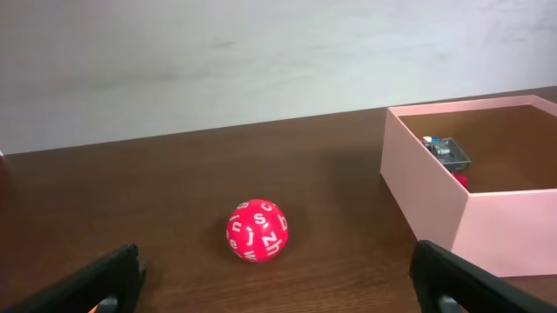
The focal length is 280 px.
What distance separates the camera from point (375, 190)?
38.8 centimetres

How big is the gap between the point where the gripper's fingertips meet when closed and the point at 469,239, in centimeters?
21.4

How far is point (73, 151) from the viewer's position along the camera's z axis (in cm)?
59.5

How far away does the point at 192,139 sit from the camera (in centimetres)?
59.0

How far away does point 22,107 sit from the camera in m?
0.570

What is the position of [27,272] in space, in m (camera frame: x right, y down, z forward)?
(-0.290, 0.132, 0.321)

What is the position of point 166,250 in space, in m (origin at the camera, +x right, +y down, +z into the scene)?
(-0.133, 0.110, 0.329)

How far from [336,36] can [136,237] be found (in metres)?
0.496

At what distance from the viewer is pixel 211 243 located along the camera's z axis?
334 mm

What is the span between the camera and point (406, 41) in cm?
57.7

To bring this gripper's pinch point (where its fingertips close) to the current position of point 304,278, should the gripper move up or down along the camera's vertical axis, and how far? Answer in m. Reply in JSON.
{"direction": "down", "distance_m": 0.087}

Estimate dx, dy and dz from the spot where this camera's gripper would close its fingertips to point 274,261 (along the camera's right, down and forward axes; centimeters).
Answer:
(-0.5, 7.8, 20.7)

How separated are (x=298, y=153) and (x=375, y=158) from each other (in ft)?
0.420

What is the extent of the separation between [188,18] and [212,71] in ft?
0.340

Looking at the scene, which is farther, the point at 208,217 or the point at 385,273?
the point at 208,217

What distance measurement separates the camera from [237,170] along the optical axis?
1.534ft

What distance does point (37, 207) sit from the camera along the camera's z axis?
1.413 feet

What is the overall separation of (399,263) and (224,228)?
0.204 m

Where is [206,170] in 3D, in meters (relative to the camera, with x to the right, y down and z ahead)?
(-0.123, 0.023, 0.477)

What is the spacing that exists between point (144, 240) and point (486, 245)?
36.2 cm

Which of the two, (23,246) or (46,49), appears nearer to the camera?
(23,246)

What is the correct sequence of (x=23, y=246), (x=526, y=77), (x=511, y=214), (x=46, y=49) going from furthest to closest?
1. (x=526, y=77)
2. (x=46, y=49)
3. (x=23, y=246)
4. (x=511, y=214)

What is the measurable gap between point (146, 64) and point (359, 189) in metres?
0.464

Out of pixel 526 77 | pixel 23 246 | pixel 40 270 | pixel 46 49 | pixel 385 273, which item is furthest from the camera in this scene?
pixel 526 77

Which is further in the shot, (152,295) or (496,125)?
(496,125)

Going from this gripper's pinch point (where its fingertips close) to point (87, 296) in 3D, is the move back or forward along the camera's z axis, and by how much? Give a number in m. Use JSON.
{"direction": "back", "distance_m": 0.027}

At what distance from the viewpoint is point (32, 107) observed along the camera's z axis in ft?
1.876
